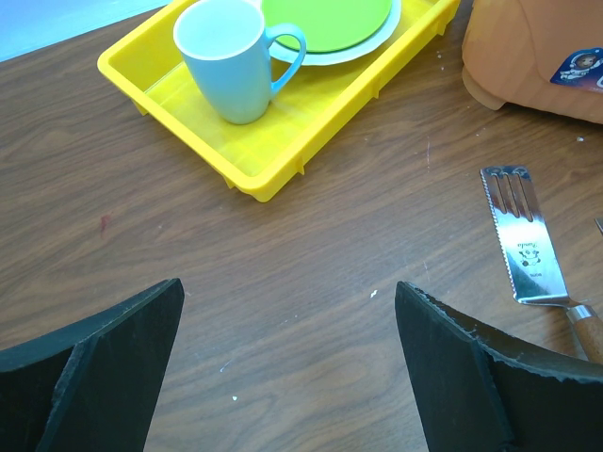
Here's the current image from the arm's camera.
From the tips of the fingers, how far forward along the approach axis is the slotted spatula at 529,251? approx. 12.8 cm
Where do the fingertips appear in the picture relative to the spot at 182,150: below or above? below
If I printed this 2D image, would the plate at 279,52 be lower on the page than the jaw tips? no
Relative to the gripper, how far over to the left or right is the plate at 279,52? 2.0 cm to the left
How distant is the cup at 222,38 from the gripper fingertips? approx. 29.6 cm
